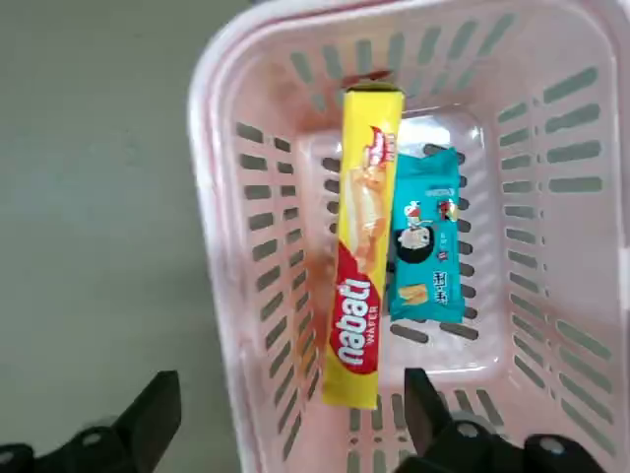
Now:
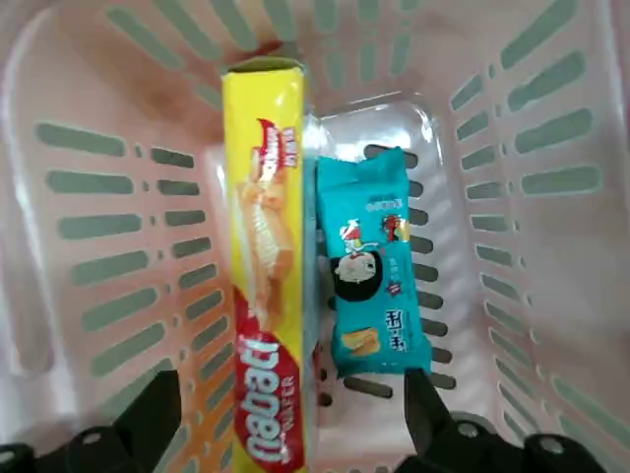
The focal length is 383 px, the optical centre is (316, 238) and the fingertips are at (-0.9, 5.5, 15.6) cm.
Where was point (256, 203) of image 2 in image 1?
[364, 184]
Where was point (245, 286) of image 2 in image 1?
[349, 241]
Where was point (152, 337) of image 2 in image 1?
[276, 273]
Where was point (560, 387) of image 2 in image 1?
[564, 330]
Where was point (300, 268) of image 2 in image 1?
[388, 231]
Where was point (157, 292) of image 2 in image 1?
[278, 242]
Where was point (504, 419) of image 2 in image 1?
[514, 361]
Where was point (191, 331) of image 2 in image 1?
[291, 274]
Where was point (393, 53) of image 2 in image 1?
[460, 79]
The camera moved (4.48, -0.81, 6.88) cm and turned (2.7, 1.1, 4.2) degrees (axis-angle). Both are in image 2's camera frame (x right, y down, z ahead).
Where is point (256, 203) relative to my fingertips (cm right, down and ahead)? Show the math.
Match in image 1: (364, 184)
Lens distortion: small
With the camera's turn undone = (364, 184) rotated by (-2.7, -1.1, -4.2) degrees = (353, 199)
Disparity in x = 353 - 256 = 97 px
Pixels from centre = 353 - 316 = 37 px
Depth = (focal length * move right - pixels from centre * move ahead) / disparity = (383 * 4.48 - 37 * 6.88) / 97 = (1715.84 - 254.56) / 97 = 1461.28 / 97 = 15.1 cm
Right of the camera = (x - centre x) * depth / focal length = (256 - 316) * 15.1 / 383 = -2.4 cm
Down from the camera = (y - centre y) * depth / focal length = (203 - 238) * 15.1 / 383 = -1.4 cm
Offset = (right, down, depth) - fingertips = (-2.4, -1.4, 15.1) - (-0.9, 5.5, 15.6) = (-1.5, -6.9, -0.5) cm
Between the fingers? no
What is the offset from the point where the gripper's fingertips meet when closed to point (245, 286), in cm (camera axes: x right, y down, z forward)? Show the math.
Match in image 1: (349, 241)
Lens distortion: small
With the camera's turn undone = (349, 241) rotated by (-2.7, -1.1, -4.2) degrees = (342, 257)
Disparity in x = 342 - 245 = 97 px
Pixels from centre = 342 - 316 = 26 px
Depth = (focal length * move right - pixels from centre * move ahead) / disparity = (383 * 4.48 - 26 * 6.88) / 97 = (1715.84 - 178.88) / 97 = 1536.96 / 97 = 15.8 cm
Right of the camera = (x - centre x) * depth / focal length = (245 - 316) * 15.8 / 383 = -2.9 cm
Down from the camera = (y - centre y) * depth / focal length = (286 - 238) * 15.8 / 383 = 2.0 cm
Offset = (right, down, depth) - fingertips = (-2.9, 2.0, 15.8) - (-0.9, 5.5, 15.6) = (-2.0, -3.5, 0.2) cm
Between the fingers? no
